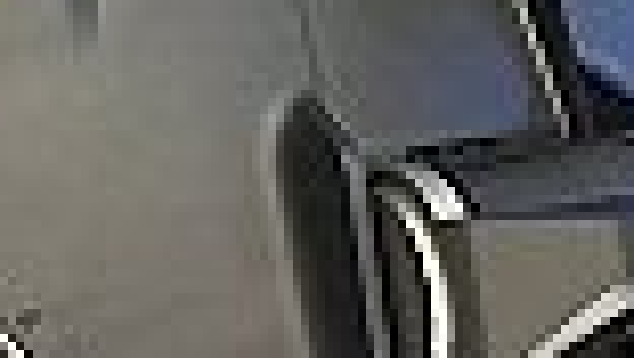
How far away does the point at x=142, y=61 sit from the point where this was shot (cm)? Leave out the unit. 41.9
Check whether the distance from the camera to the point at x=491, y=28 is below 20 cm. no
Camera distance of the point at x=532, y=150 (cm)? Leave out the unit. 42.9
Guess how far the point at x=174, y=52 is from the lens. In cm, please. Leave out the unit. 42.5
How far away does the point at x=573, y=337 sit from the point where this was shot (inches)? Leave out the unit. 12.6
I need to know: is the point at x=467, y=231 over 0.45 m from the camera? no
